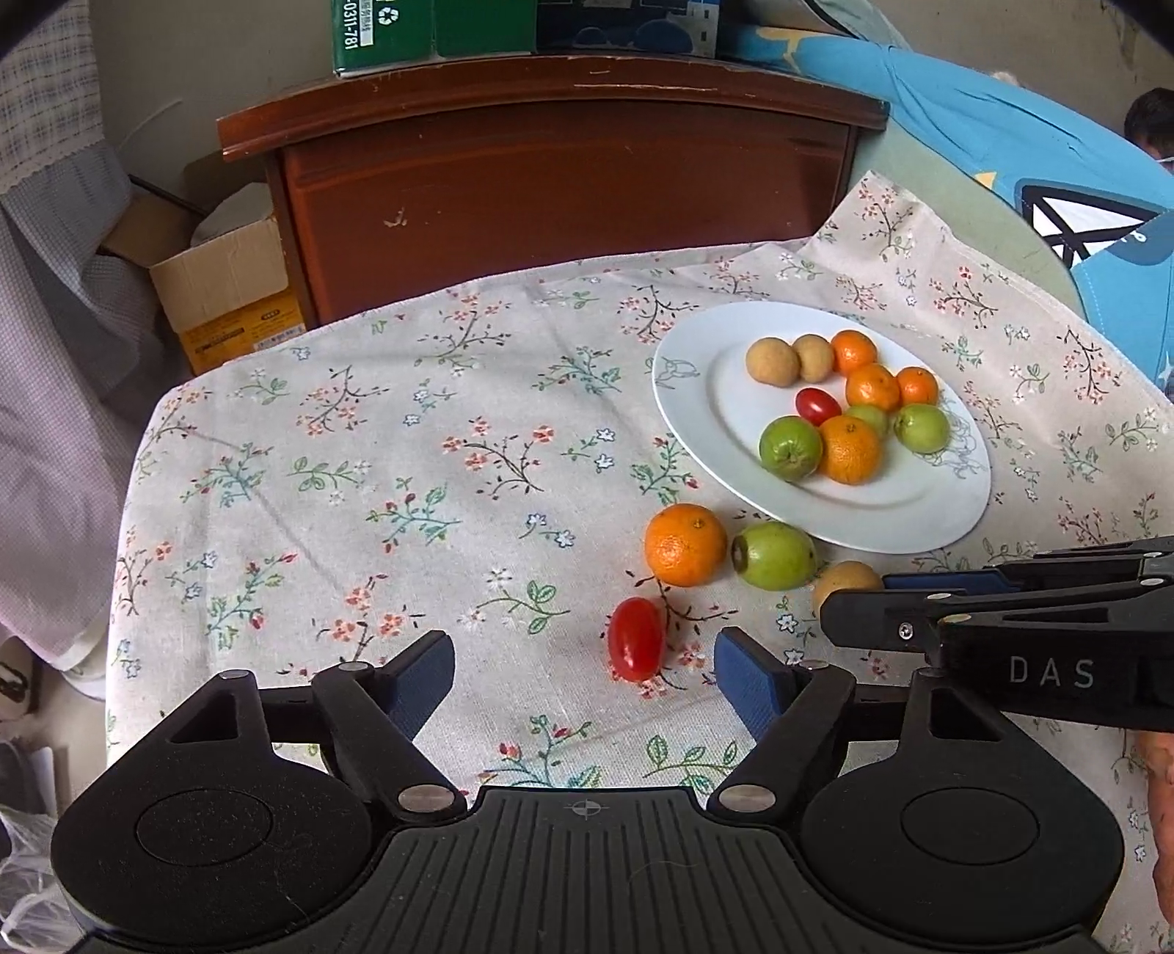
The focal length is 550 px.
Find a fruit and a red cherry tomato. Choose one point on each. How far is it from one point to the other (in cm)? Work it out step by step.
Fruit: at (772, 555), depth ≈ 20.2 cm
Red cherry tomato: at (633, 630), depth ≈ 18.7 cm
Gap across the image ≈ 6.0 cm
Depth gap = 20.2 - 18.7 = 1.5 cm
Total distance = √(gap across the image² + depth gap²) = √(6.0² + 1.5²) = 6.2 cm
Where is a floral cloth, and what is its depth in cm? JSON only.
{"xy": [462, 461], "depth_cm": 25.9}
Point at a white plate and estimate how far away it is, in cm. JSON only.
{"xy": [919, 505], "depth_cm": 23.3}
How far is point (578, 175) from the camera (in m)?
0.316
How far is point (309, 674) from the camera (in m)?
0.184
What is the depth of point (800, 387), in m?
0.297
